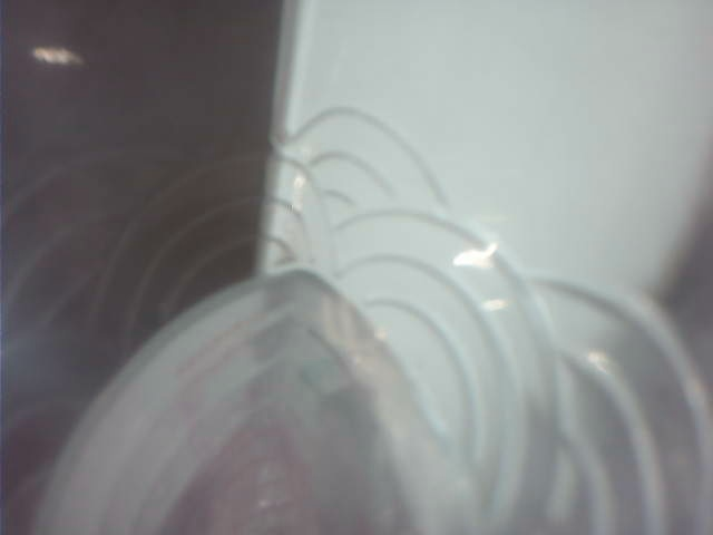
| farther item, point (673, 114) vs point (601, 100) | point (601, 100) |
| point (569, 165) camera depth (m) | 0.194 |
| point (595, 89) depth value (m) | 0.185 |
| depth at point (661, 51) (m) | 0.161 |
